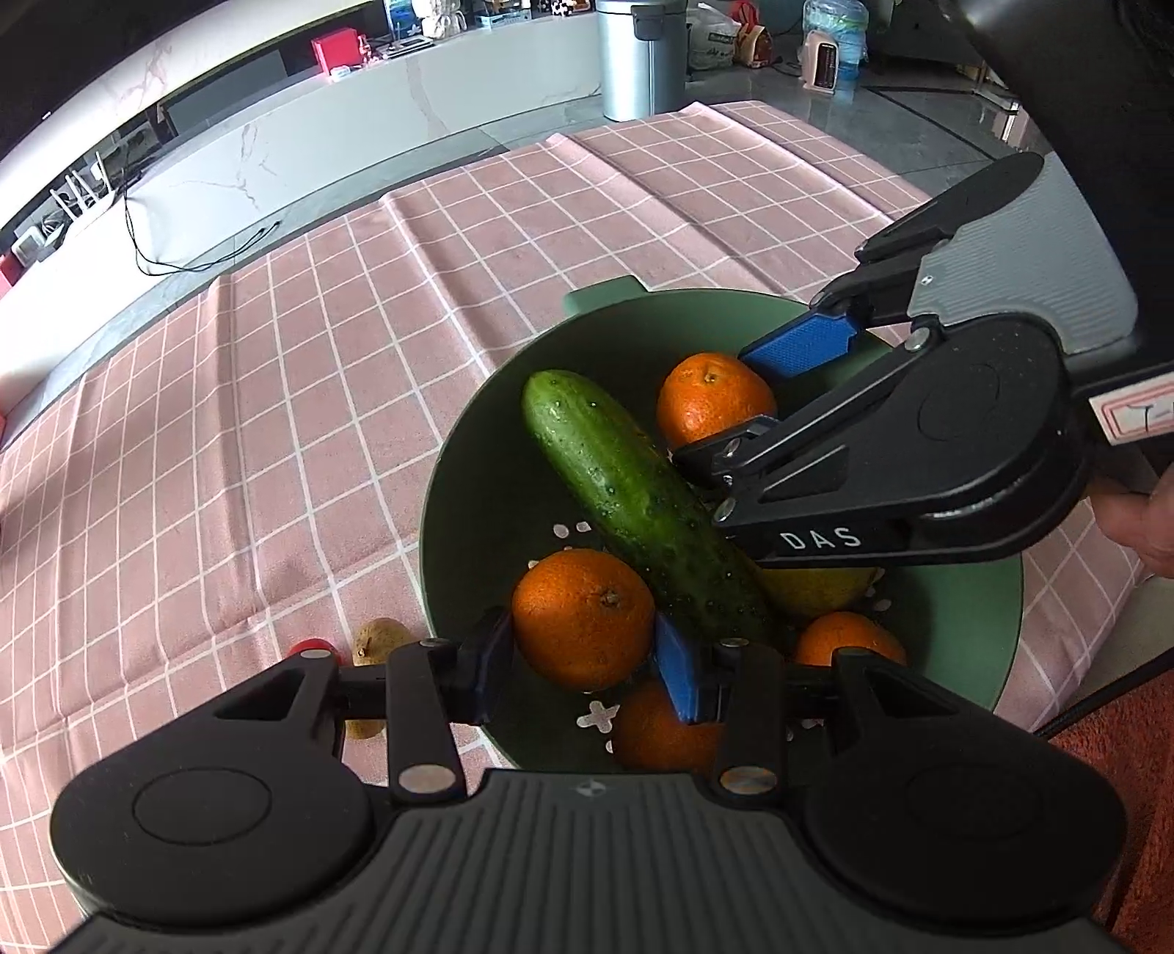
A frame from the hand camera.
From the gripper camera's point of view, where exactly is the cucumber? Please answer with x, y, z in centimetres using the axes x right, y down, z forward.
(1.6, 0.5, 17.2)

